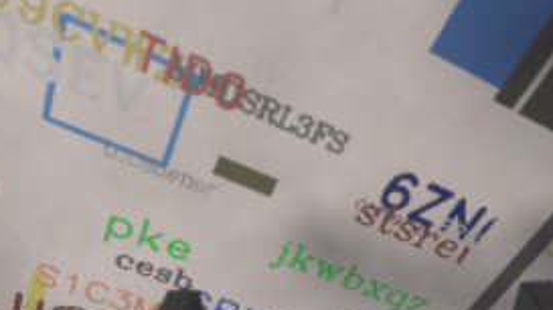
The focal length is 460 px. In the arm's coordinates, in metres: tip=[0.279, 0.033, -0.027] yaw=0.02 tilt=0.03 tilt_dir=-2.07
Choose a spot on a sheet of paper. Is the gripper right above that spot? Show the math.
Sheet of paper: pixel (349, 108)
Going straight down, the gripper lands at: (344, 188)
Offset right in the image ≈ 0.001 m
Offset up in the image ≈ 0.025 m
Image right, in the arm's axes = (cos(yaw), sin(yaw)) = (cos(0.02), sin(0.02)) = (1.000, 0.020)
Image up, in the arm's axes = (-sin(yaw), cos(yaw)) = (-0.020, 1.000)
Move = offset right * image right + offset up * image up = 0.001 * (1.000, 0.020) + 0.025 * (-0.020, 1.000) = (0.001, 0.025) m
Target = tip + move = (0.279, 0.033) + (0.001, 0.025) = (0.280, 0.058) m
Distance to move = sqrt(0.001^2 + 0.025^2) = 0.025 m
Lined up (within 0.02 m)? 0.025 >= 0.02, so no
